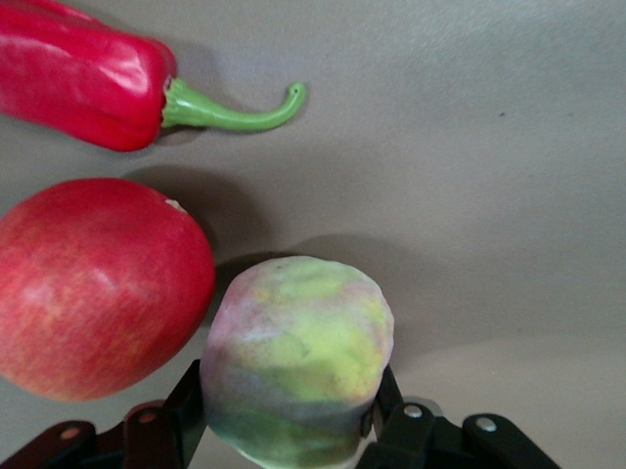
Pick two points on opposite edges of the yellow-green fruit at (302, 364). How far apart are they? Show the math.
Physical span ≈ 5.8 cm
Opposite edges: (210, 331), (376, 391)
Apparent span = √((376 - 210)² + (391 - 331)²) = 177 px
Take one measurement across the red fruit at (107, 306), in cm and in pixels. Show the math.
Physical span ≈ 7.2 cm
Opposite edges: (107, 178), (107, 394)
Apparent span = 394 - 178 = 216 px
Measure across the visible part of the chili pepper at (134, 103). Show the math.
Physical span ≈ 3.9 cm
Opposite edges: (119, 150), (156, 39)
Apparent span = √((156 - 119)² + (150 - 39)²) = 117 px
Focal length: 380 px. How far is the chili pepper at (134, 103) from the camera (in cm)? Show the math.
Distance = focal length · physical span / apparent span = 380 · 3.9 / 117 = 12.7 cm
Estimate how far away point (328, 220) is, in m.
0.162
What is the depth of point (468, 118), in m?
0.145
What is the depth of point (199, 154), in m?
0.155
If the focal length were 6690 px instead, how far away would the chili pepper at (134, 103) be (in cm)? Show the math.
Distance = focal length · physical span / apparent span = 6690 · 3.9 / 117 = 223.0 cm
